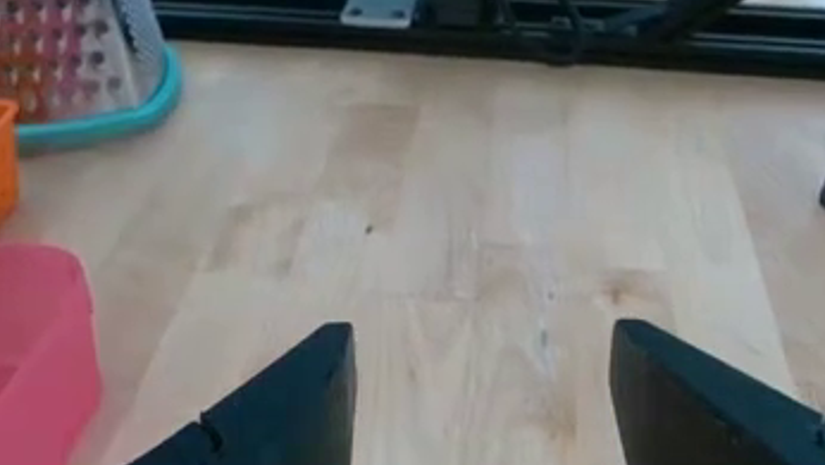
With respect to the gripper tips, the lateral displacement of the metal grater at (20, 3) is 24 centimeters to the left.
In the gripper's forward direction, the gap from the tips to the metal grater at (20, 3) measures 37 centimeters.
